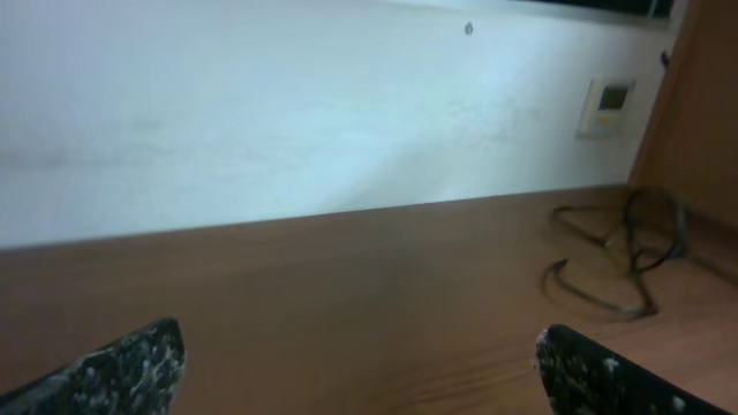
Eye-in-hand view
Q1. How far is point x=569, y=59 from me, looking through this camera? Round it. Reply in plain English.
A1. 0.77 m, roughly.

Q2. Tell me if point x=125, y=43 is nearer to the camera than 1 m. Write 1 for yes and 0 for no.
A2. 1

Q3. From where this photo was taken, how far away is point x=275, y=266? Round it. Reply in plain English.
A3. Point x=275, y=266 sits about 0.53 m away.

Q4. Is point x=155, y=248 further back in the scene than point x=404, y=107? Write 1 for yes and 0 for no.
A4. 0

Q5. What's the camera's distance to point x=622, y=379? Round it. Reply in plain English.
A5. 0.07 m from the camera.

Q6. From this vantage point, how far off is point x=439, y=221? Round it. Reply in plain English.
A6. Maybe 0.70 m.

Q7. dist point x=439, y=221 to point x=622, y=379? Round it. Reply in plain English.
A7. Somewhere around 0.64 m.

